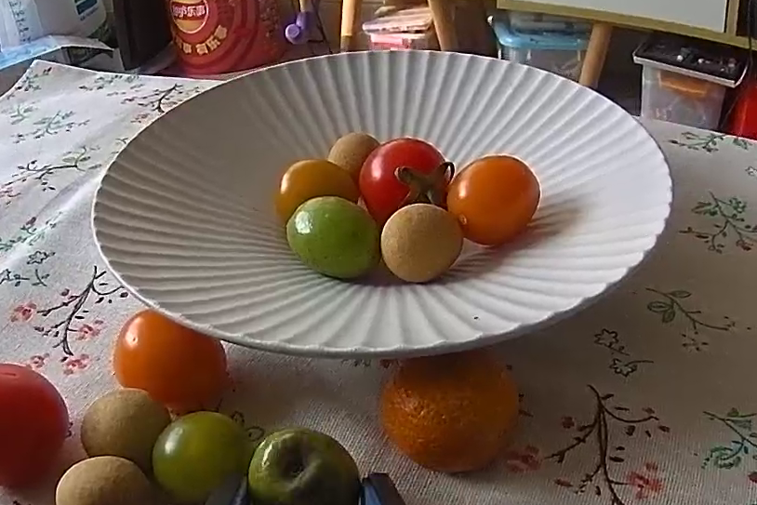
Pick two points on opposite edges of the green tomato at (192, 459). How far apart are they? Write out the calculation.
Actual size ≈ 2.8 cm
Edges: (158, 484), (242, 424)
Size in pixels = √((242 - 158)² + (484 - 424)²) = 103 px
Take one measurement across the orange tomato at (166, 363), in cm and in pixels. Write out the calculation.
Actual size ≈ 3.7 cm
Edges: (115, 340), (223, 390)
Size in pixels = √((223 - 115)² + (390 - 340)²) = 119 px
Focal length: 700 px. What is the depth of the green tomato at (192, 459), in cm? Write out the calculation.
Distance from the camera = focal length · actual size / size in pixels = 700 · 2.8 / 103 = 19.0 cm
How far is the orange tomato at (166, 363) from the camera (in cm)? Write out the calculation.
Distance from the camera = focal length · actual size / size in pixels = 700 · 3.7 / 119 = 21.8 cm
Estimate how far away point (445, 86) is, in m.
0.304
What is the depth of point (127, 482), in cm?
17.4
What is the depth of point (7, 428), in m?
0.187
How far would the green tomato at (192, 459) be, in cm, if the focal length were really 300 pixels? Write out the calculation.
Distance from the camera = focal length · actual size / size in pixels = 300 · 2.8 / 103 = 8.2 cm
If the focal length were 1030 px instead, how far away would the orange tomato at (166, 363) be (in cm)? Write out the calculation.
Distance from the camera = focal length · actual size / size in pixels = 1030 · 3.7 / 119 = 32.0 cm
